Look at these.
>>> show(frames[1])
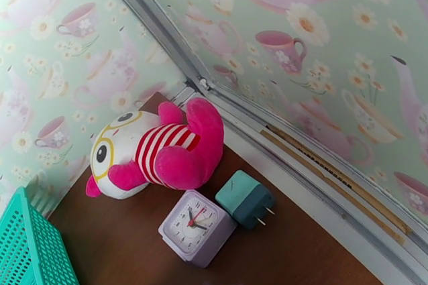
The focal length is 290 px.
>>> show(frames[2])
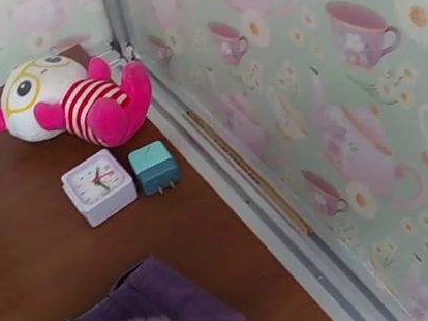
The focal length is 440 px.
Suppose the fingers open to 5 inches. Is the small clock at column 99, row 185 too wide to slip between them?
No.
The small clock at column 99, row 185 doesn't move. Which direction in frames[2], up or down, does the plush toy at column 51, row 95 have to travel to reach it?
Down.
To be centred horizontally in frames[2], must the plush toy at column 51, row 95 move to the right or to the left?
Right.
